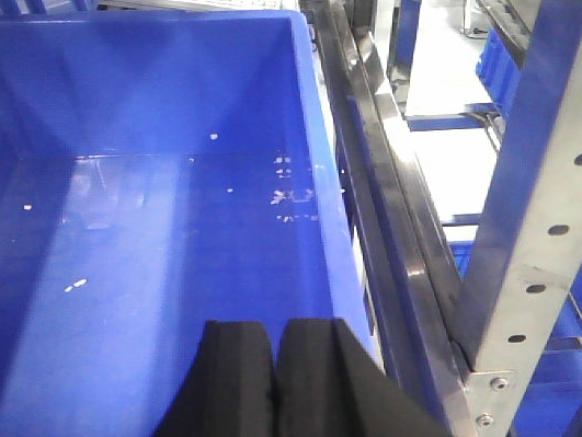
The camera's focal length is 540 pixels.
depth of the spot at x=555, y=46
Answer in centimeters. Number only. 26.7
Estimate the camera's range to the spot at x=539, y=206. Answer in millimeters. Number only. 304
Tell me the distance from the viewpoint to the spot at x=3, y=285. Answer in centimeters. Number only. 49.3
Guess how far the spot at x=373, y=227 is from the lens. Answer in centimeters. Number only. 54.7
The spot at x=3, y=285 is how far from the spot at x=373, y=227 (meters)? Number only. 0.354
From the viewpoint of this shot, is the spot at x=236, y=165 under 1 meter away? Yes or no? yes
